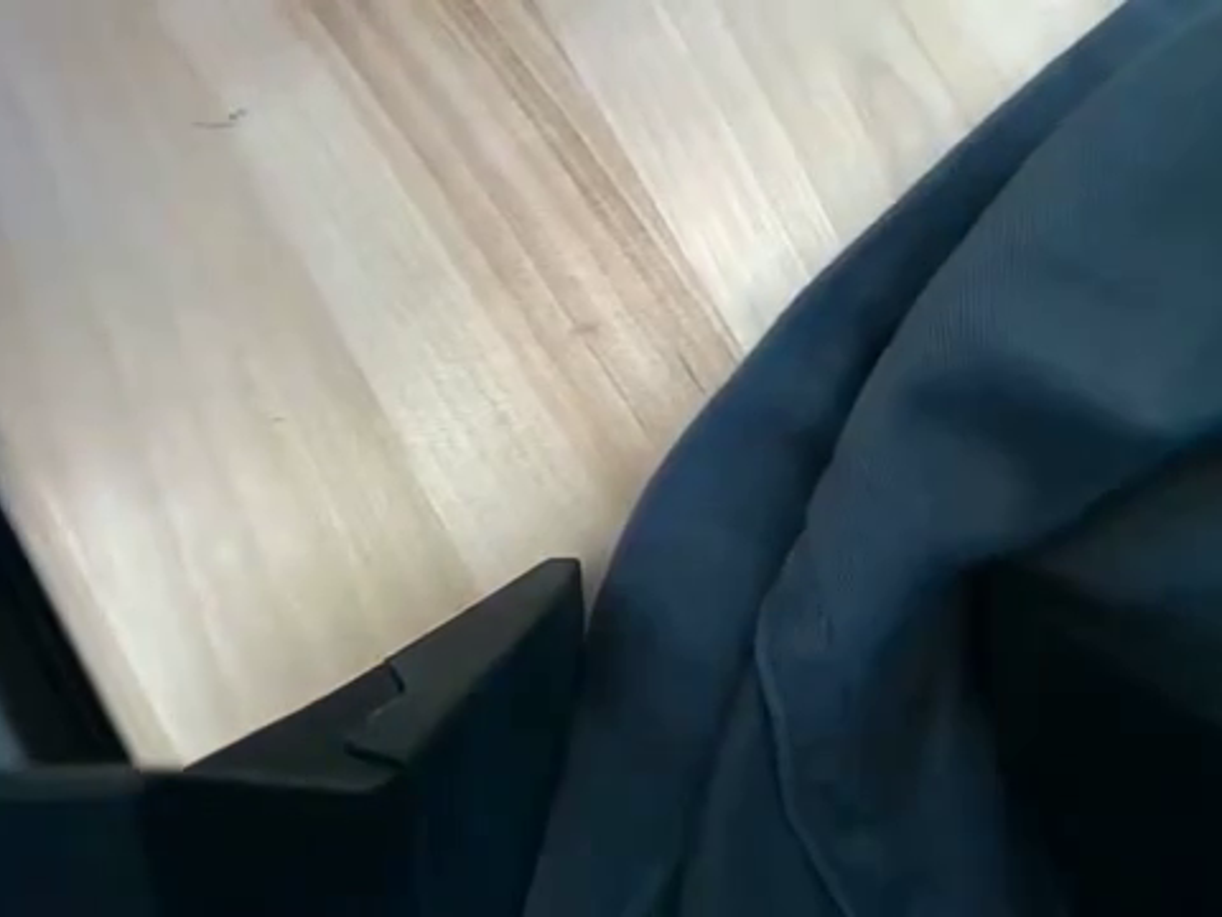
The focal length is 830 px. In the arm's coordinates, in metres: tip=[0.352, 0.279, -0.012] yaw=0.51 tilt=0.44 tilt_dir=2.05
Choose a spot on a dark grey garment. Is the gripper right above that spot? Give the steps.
Dark grey garment: pixel (1146, 373)
Spot straight below the gripper: (789, 602)
Offset right in the image: about 0.041 m
Offset up in the image: about 0.028 m
Image right, in the arm's axes = (cos(yaw), sin(yaw)) = (cos(0.51), sin(0.51)) = (0.873, 0.488)
Image up, in the arm's axes = (-sin(yaw), cos(yaw)) = (-0.488, 0.873)
Move = offset right * image right + offset up * image up = 0.041 * (0.873, 0.488) + 0.028 * (-0.488, 0.873) = (0.022, 0.044) m
New position = tip + move = (0.352, 0.279) + (0.022, 0.044) = (0.374, 0.323) m
Length of the move = sqrt(0.022^2 + 0.044^2) = 0.049 m
Lined up (within 0.02 m)? 0.049 >= 0.02, so no
